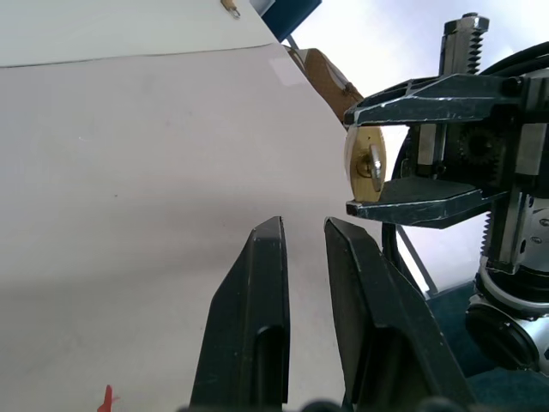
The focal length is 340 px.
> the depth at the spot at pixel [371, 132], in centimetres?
9.9cm
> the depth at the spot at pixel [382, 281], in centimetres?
6.7cm
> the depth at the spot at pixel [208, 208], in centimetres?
30.9cm
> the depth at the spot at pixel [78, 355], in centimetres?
18.5cm
